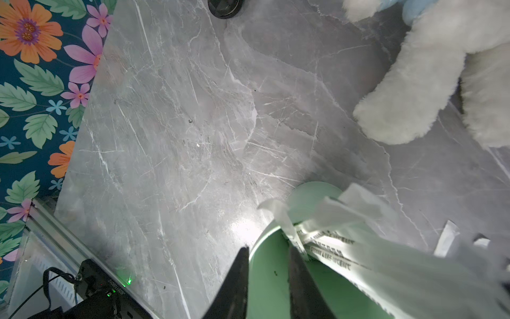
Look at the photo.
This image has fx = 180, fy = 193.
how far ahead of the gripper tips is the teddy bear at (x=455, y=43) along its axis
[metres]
0.122 metres.
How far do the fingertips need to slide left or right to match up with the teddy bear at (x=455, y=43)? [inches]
Probably 6.7 inches to the right.
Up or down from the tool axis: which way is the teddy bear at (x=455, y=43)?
It's up in the gripper's frame.
